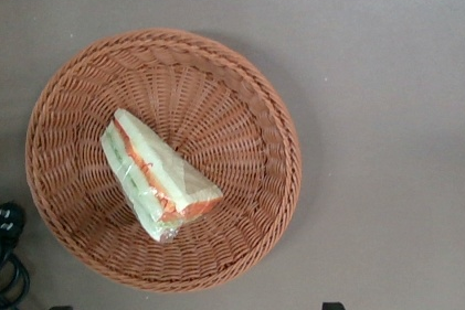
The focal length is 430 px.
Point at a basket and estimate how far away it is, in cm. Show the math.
Position in the image: (223, 115)
Edges: (67, 64), (261, 257)
Size in pixels = √((261 - 67)² + (257 - 64)²) = 274 px
Physical size ≈ 29.0 cm
Depth = focal length · physical size / size in pixels = 430 · 29.0 / 274 = 45.5 cm
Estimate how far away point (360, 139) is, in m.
0.505
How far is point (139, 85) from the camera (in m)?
0.477
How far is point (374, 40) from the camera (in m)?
0.477
